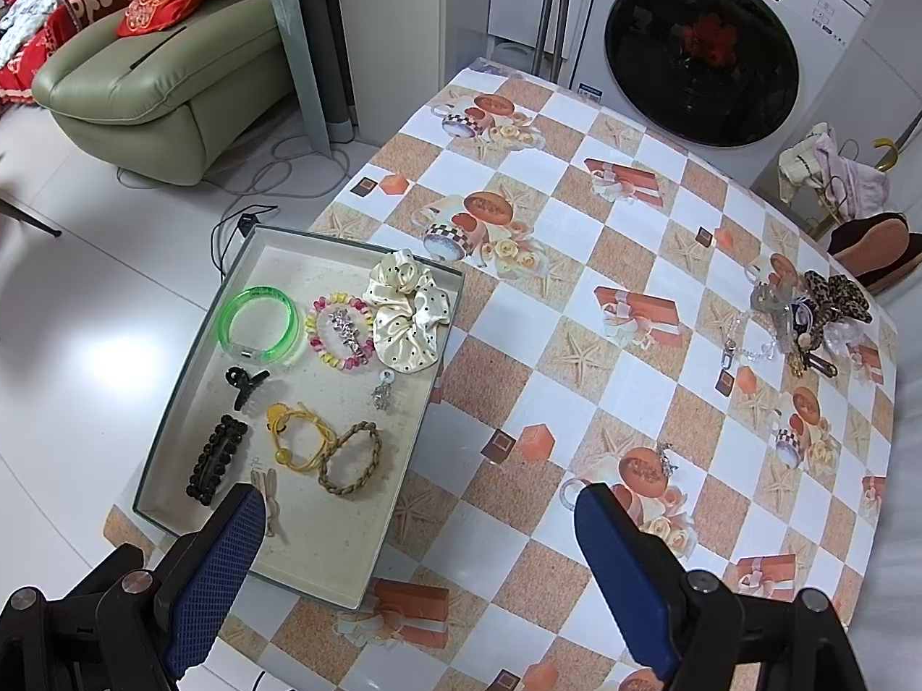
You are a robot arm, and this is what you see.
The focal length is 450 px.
How far do you reckon the washing machine at (692, 69) is from the cream scrunchie at (407, 323) in inches? Return JSON.
Answer:
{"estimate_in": 38.7}
Determine the physical width of the cream scrunchie at (407, 323). In inches, please. Return JSON.
Answer:
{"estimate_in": 2.6}
How far does the cream scrunchie at (407, 323) lie from the point of view of this shot in inches? Return JSON.
Answer:
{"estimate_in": 15.0}
